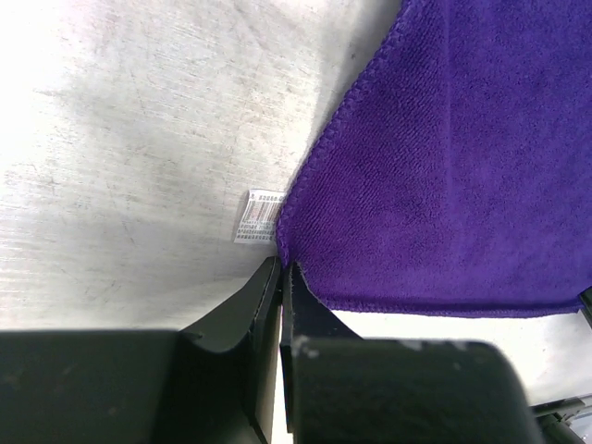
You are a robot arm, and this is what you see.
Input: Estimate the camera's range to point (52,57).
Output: 8.9 cm
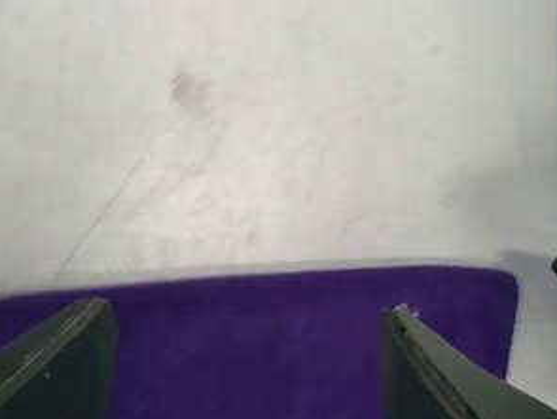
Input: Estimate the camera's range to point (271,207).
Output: 27.9 cm
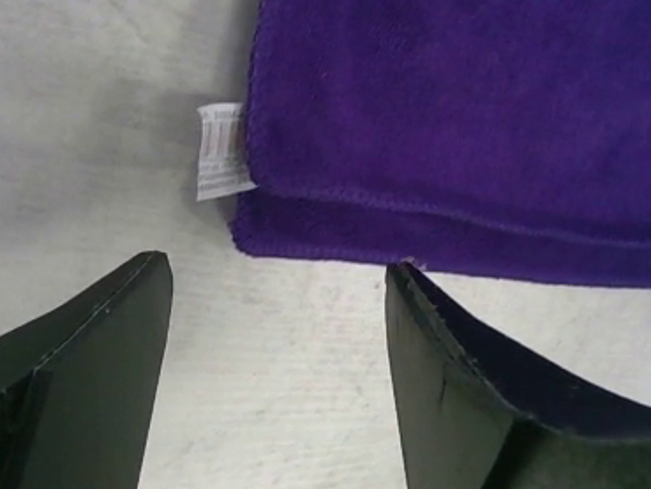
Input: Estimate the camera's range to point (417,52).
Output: 20.3 cm
